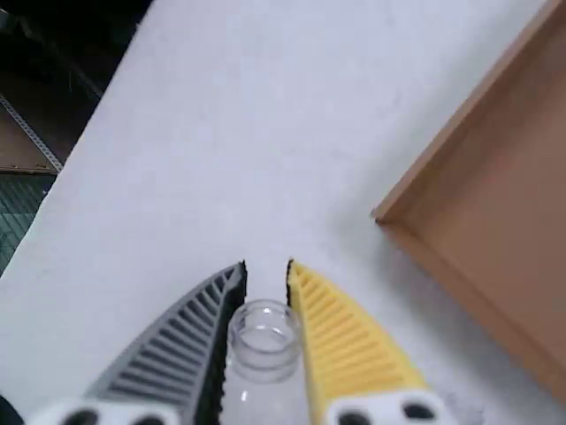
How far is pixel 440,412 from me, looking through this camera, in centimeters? Close to 7.5cm.
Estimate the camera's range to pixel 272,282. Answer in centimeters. Its depth is about 25.6cm.
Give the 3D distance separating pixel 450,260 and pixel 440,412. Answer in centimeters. I'd say 15.6cm.
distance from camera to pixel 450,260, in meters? Pixel 450,260 sits about 0.218m away.
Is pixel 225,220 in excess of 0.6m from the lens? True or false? false
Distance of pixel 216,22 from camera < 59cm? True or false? true
